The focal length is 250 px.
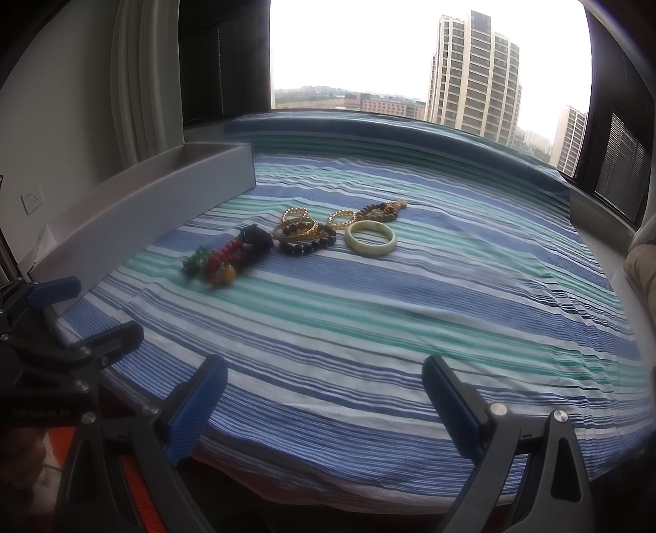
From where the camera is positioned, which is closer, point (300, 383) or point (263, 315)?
point (300, 383)

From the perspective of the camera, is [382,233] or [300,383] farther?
[382,233]

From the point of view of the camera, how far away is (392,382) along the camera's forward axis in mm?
201

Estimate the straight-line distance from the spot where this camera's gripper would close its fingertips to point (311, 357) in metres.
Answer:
0.098

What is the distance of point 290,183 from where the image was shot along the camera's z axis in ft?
1.706

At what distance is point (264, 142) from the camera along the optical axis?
2.414 feet

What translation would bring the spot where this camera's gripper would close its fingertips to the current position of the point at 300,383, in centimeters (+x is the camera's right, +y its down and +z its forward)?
(-2.5, 5.0, 7.0)

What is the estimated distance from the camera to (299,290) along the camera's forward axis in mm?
282

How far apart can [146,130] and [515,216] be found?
1.227 meters

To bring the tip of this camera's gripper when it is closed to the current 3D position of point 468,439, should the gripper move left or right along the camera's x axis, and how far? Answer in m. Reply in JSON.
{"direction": "right", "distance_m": 0.046}

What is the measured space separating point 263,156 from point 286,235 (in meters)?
0.490

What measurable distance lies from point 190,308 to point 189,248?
0.426ft

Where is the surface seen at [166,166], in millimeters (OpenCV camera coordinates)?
(-413, -290, 500)

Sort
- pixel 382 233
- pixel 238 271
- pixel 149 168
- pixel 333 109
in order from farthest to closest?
pixel 333 109, pixel 149 168, pixel 382 233, pixel 238 271

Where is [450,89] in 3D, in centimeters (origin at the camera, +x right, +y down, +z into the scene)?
(43.2, -67.2, 62.4)

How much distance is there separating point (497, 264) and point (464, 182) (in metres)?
0.424

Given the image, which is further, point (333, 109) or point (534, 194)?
point (333, 109)

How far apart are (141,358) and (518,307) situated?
18.01 inches

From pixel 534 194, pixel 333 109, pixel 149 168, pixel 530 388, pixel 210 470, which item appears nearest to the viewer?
pixel 210 470

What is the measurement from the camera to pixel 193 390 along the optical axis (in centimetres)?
7.7

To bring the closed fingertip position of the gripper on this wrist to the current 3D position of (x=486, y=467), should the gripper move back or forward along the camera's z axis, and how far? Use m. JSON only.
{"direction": "back", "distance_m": 0.088}

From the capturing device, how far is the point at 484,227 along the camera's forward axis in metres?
0.427

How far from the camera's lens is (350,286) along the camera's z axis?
290 mm

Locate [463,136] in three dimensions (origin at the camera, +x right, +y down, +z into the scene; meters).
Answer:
(0.438, -0.467, 0.640)

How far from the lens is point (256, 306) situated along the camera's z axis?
26.1cm

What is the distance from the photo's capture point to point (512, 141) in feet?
2.145

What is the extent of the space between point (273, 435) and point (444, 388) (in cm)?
14.0
